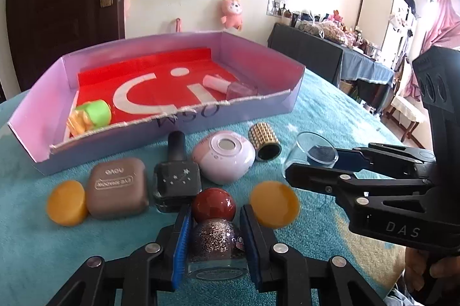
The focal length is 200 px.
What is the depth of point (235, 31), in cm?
119.7
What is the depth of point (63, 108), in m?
0.22
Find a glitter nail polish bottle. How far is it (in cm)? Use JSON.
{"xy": [217, 250], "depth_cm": 8.6}
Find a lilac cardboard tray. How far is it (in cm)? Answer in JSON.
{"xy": [137, 134], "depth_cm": 15.7}
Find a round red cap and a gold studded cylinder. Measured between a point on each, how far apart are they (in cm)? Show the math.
Round red cap: at (214, 205), depth ≈ 10.7 cm
Gold studded cylinder: at (265, 142), depth ≈ 16.4 cm
Difference in the image plane ≈ 5.9 cm
Depth difference = 16.4 − 10.7 = 5.7 cm
Total distance = √(difference in the image plane² + depth difference²) = √(5.9² + 5.7²) = 8.2 cm
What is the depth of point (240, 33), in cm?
121.5
